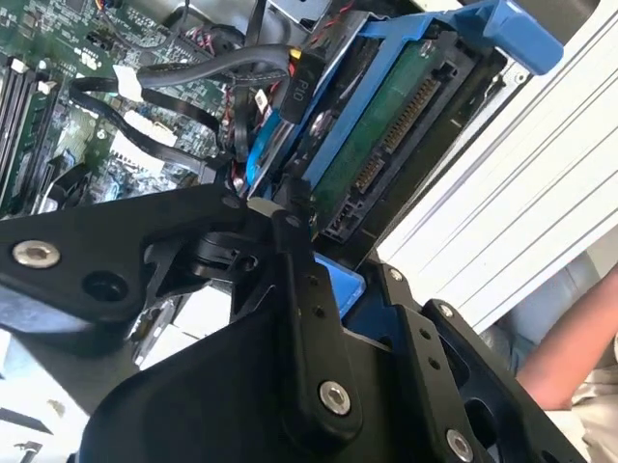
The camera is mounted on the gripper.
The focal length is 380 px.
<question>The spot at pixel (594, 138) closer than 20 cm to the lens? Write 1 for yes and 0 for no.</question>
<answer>0</answer>
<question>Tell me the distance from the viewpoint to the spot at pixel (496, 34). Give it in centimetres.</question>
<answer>9.7 cm.</answer>
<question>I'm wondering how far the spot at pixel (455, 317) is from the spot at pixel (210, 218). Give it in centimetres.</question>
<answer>7.8 cm.</answer>
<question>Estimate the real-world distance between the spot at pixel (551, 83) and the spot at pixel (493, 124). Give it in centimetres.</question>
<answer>5.6 cm.</answer>
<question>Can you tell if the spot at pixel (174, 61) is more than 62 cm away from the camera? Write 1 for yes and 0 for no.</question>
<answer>0</answer>
